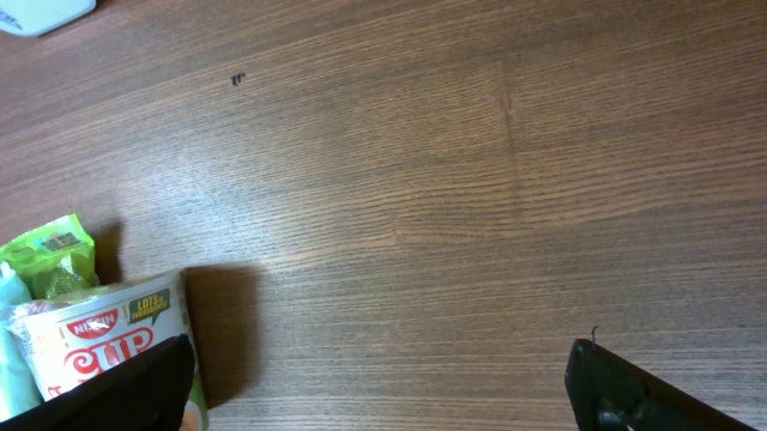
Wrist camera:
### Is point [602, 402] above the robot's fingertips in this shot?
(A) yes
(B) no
B

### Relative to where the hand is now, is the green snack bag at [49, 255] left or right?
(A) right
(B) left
B

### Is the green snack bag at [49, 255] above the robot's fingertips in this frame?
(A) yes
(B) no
A

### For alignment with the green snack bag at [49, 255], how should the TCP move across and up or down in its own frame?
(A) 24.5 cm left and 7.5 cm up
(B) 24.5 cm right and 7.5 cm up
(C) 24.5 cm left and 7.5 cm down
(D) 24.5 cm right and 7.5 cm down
C

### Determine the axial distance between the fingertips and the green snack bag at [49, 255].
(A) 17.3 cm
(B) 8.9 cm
A

